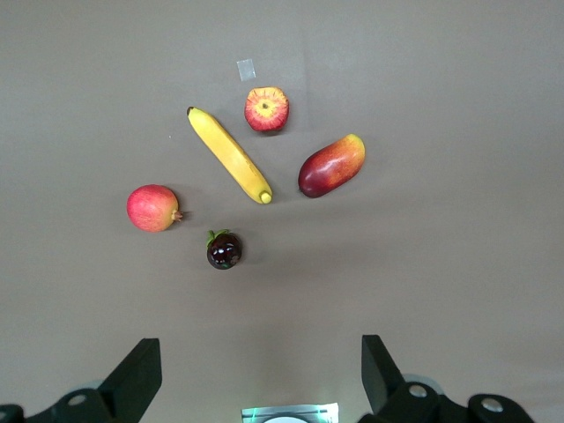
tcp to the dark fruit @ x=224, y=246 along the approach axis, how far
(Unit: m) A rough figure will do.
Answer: 0.39 m along the approach axis.
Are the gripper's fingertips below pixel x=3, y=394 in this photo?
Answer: No.
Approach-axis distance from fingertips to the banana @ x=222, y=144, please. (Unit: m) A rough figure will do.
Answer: It's 0.38 m.
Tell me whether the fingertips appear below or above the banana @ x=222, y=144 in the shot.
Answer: The fingertips appear below the banana @ x=222, y=144 in the shot.
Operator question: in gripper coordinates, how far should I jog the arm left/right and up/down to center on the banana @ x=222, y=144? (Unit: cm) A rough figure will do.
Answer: Shift 9 cm to the left and 14 cm up.
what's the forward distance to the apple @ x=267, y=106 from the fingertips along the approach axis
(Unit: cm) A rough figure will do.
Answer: Approximately 35 cm.
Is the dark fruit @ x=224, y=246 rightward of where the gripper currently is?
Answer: no
